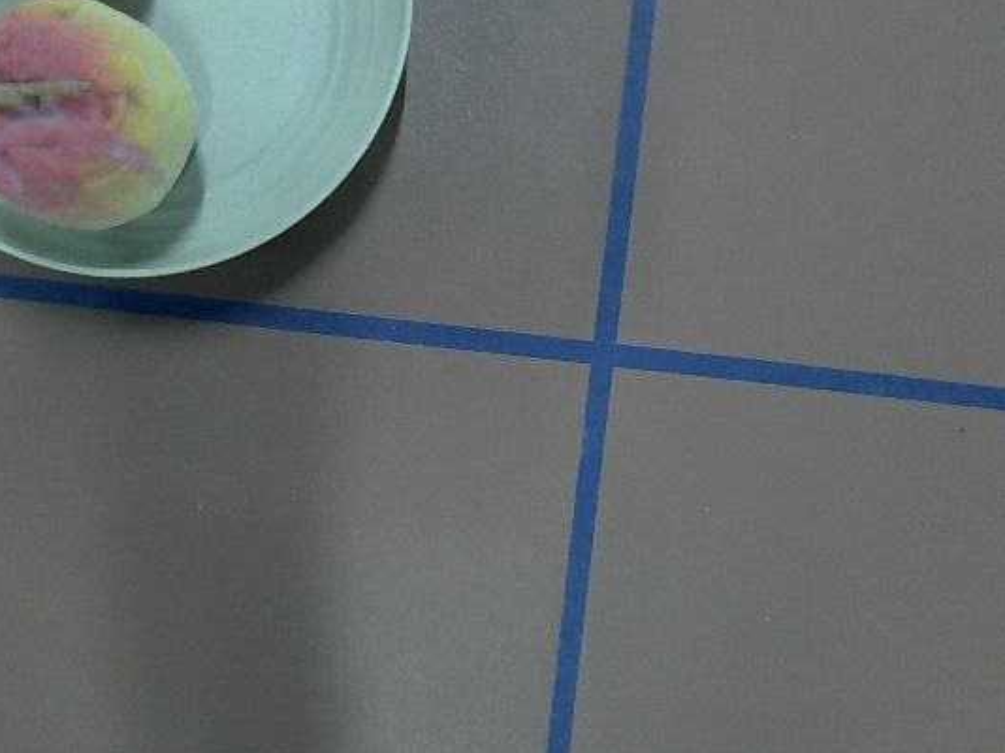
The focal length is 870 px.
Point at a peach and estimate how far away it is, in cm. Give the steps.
Pixel: (87, 157)
Opposite edges: (44, 220), (115, 9)
Apparent size = √((115 − 44)² + (220 − 9)²) = 223 px
Physical size ≈ 7.8 cm
Depth = focal length × physical size ÷ apparent size = 870 × 7.8 ÷ 223 = 30.4 cm
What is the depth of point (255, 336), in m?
0.38
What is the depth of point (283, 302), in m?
0.38
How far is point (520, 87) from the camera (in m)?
0.38
